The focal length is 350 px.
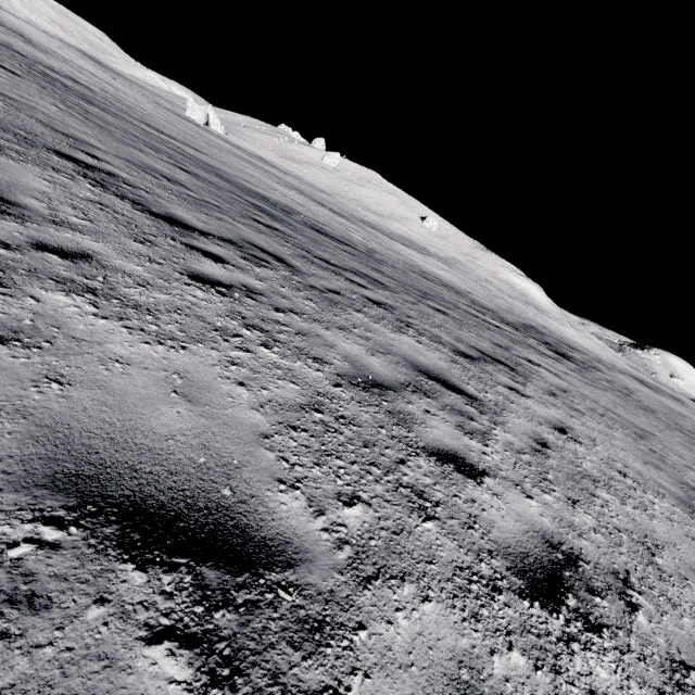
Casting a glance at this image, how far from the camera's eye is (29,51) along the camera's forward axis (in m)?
21.4

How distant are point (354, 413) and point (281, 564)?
1.56 metres

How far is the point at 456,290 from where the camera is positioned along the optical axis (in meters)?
23.3

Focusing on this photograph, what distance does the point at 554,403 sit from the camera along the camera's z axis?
24.1ft

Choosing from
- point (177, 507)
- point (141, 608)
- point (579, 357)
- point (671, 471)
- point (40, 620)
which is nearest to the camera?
point (40, 620)

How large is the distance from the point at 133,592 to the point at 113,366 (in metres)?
1.34

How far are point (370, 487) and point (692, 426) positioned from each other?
26626 mm

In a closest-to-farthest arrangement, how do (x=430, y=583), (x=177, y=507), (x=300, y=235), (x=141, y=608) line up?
(x=141, y=608) < (x=177, y=507) < (x=430, y=583) < (x=300, y=235)

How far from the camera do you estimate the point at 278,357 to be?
324 cm

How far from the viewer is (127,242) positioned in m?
3.86

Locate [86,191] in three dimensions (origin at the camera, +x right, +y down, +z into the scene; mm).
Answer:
(-3508, -2093, 4668)

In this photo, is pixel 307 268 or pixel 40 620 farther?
pixel 307 268

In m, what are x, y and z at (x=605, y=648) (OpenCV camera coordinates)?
(1.54, 1.80, 2.07)

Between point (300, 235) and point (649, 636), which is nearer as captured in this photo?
point (649, 636)

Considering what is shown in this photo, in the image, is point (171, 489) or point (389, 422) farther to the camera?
point (389, 422)

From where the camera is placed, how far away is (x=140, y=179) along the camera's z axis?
6801 mm

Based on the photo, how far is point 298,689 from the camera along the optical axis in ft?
3.98

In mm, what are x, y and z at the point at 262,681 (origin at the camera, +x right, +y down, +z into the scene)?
(-290, 1137, 1184)

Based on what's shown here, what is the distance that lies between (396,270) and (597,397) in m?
8.83

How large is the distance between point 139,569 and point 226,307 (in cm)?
270

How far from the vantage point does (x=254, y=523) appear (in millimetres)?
1671

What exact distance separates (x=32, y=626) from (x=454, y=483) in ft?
8.41

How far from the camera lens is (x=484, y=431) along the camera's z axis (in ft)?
13.5
